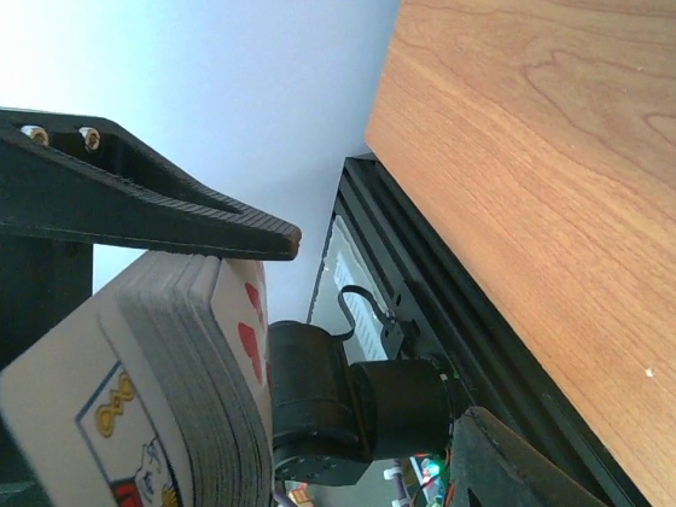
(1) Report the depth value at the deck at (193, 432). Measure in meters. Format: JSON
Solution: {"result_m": 0.077}
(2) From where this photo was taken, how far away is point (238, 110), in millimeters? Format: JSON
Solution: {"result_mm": 476}
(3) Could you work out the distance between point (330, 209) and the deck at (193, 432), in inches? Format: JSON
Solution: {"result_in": 19.9}
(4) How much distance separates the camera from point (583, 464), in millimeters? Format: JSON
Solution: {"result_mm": 230}
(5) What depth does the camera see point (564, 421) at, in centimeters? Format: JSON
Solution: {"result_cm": 24.4}
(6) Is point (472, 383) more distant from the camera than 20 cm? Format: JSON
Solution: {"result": true}
